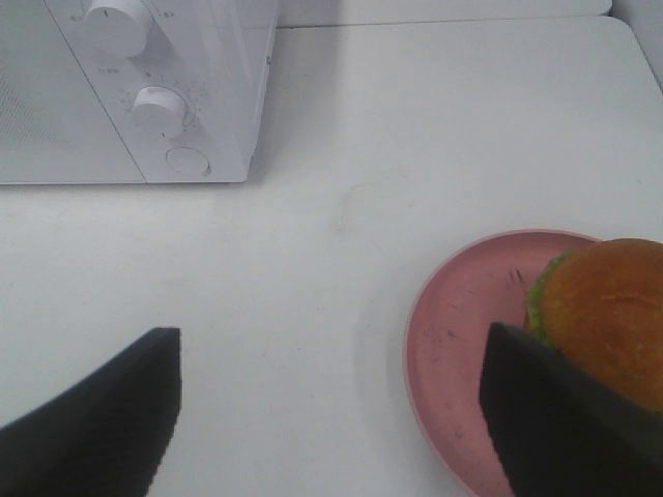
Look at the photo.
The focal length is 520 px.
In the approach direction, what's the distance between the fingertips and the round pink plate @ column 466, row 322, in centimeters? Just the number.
23.1

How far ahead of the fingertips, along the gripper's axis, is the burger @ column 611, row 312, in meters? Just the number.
0.145

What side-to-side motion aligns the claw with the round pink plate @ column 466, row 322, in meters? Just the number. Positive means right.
0.105

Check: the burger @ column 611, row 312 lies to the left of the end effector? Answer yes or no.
No

